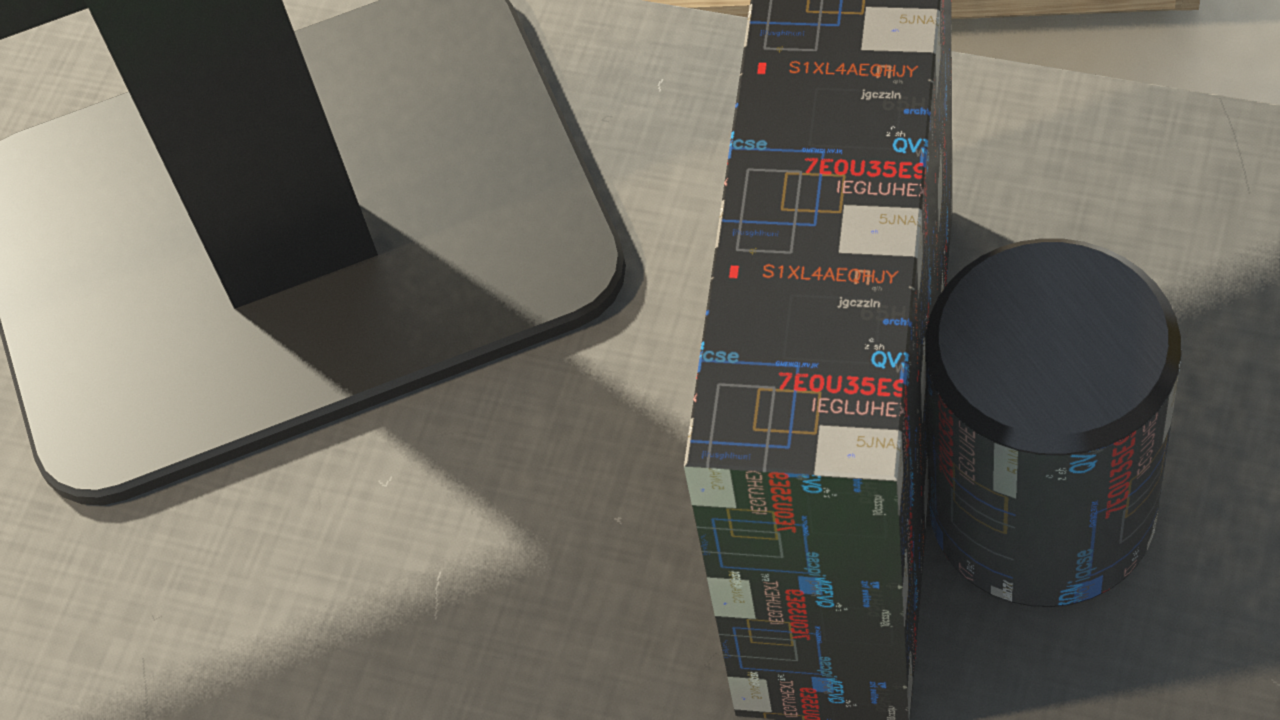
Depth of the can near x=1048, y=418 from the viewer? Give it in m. Roughly 0.681m.
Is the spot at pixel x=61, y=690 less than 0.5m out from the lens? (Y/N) N.
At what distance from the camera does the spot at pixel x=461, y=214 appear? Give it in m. Roughly 0.866m.
